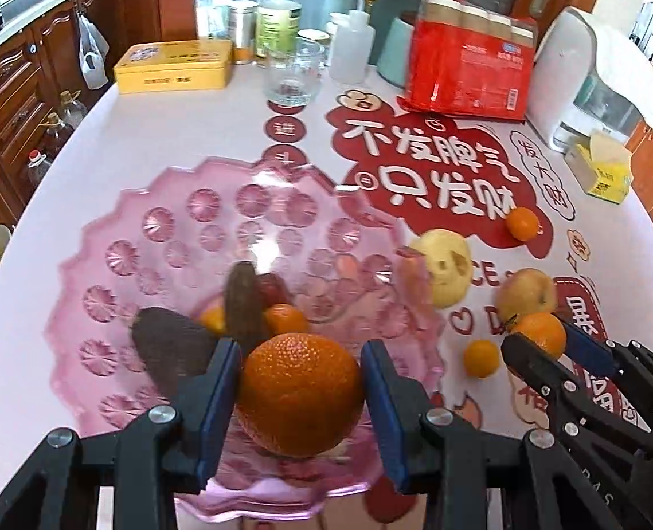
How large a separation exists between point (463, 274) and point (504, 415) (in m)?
0.139

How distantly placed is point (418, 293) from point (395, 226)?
5.7 centimetres

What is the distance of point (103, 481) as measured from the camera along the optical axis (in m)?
0.058

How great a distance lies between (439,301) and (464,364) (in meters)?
0.066

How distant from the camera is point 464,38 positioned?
0.432 meters

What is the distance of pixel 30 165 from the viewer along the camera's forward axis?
0.955 metres

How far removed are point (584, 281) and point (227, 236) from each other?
0.464 m

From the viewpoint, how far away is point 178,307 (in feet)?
0.890

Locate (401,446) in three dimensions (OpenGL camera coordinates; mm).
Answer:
(17, -40, -70)

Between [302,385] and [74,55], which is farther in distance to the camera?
[74,55]

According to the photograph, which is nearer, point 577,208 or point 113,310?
point 113,310

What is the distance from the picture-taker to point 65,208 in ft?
1.017

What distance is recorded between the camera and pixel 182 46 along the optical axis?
459 millimetres

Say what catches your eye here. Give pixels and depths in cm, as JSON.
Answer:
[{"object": "small red fruit", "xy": [272, 287], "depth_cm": 27.1}, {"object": "pink plate", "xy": [114, 273], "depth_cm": 23.8}, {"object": "dark oval fruit", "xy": [172, 348], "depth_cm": 20.2}, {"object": "dark banana", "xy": [245, 308], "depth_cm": 22.4}]

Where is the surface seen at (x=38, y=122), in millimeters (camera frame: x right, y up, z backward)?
(-1161, 590, -993)

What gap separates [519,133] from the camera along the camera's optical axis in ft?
1.912

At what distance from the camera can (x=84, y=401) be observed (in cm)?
16.9

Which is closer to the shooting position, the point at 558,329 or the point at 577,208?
the point at 558,329
